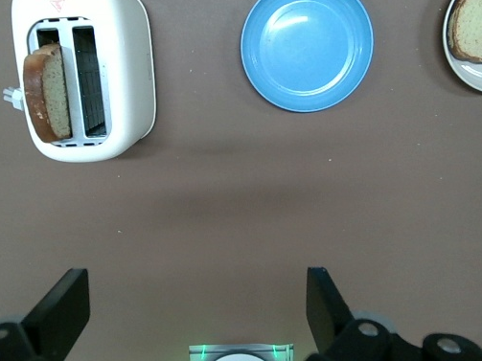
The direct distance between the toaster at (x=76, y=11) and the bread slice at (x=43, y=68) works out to 78 mm.
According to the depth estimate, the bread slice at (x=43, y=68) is 386 mm from the camera.
